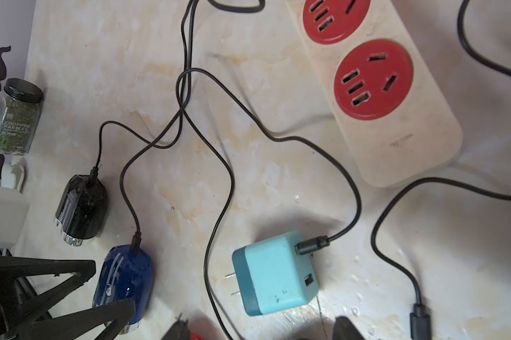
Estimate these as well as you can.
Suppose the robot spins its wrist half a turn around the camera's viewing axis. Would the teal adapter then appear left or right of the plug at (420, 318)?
Right
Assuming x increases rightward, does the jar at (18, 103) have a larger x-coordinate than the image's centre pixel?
No
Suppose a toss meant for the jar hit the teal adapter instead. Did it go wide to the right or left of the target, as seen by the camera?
Right
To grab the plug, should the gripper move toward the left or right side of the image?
Right
